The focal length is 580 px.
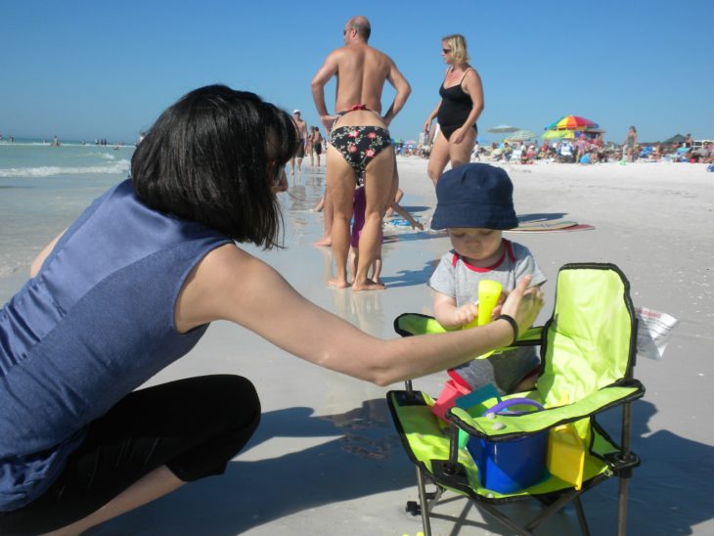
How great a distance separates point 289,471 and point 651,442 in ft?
4.81

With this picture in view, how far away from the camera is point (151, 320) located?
1.46m

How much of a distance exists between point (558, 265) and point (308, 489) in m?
3.82

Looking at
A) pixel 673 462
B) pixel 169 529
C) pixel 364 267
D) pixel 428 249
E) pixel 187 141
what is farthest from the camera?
pixel 428 249

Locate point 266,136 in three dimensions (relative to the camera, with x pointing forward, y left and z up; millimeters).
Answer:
(1570, 246, 358)

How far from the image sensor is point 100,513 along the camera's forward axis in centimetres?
175

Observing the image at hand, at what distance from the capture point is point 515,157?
34.2 meters

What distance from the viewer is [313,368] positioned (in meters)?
3.07

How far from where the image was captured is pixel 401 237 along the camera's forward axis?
7.15m

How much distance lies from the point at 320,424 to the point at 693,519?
1414 millimetres

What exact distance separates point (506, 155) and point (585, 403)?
37.4m

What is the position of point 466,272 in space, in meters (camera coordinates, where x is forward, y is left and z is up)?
(2.44, -0.46, -0.02)

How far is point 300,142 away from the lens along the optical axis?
5.91ft

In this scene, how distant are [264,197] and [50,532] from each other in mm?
1152

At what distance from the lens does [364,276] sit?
4500 mm

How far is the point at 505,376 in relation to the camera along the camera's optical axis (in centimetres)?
235

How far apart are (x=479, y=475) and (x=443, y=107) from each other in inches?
207

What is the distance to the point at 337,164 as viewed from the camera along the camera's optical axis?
4309mm

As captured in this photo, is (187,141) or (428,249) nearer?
(187,141)

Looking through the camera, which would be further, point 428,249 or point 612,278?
point 428,249

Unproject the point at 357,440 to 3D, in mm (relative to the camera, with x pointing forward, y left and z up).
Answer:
(2389, -2, -714)

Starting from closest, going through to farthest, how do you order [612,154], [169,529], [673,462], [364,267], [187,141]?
[187,141] < [169,529] < [673,462] < [364,267] < [612,154]

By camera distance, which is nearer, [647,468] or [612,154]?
[647,468]
